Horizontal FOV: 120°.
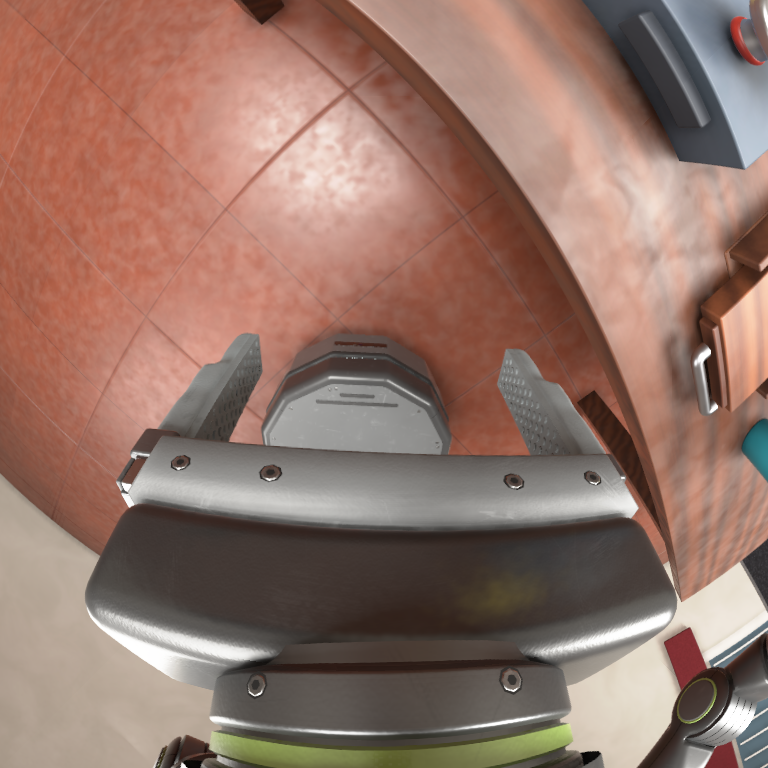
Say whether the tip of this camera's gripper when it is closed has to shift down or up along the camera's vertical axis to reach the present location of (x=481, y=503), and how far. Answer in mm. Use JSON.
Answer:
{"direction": "down", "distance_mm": 34}

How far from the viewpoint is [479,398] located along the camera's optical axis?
118.1 cm

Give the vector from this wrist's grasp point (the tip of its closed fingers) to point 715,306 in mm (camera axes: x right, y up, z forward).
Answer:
(250, 47, 28)

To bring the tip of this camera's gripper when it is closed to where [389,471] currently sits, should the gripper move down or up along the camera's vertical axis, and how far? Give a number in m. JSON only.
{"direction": "down", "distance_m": 0.029}

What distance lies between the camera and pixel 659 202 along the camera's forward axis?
0.173 m

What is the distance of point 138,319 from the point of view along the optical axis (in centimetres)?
100.1

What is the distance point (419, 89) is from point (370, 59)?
78.5 centimetres

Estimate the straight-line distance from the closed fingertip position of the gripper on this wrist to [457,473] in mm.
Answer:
96

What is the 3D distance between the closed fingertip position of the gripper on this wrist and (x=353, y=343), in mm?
809

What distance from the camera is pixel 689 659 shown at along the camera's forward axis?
1.369 m

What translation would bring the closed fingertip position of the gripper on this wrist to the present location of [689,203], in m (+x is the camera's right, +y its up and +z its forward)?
(0.213, 0.114, 0.007)

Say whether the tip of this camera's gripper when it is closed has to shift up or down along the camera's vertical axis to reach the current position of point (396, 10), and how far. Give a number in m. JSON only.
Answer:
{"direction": "up", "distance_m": 0.187}

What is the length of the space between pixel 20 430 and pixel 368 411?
76.90 inches

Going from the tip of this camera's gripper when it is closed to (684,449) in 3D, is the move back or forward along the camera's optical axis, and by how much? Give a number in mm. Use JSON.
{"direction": "forward", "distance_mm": 128}

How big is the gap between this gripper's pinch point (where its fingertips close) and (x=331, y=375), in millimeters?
681

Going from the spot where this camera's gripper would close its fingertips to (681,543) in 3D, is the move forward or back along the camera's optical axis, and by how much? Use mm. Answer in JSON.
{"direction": "forward", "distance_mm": 244}

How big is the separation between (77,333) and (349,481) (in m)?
1.477

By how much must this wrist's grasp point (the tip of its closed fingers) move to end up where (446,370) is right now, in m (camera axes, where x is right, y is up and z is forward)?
(0.194, 0.031, 0.961)

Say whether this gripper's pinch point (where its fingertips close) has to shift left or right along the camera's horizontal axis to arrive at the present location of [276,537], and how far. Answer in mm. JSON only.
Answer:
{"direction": "left", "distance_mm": 18}

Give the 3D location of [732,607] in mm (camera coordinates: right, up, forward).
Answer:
(2488, -1596, 1397)
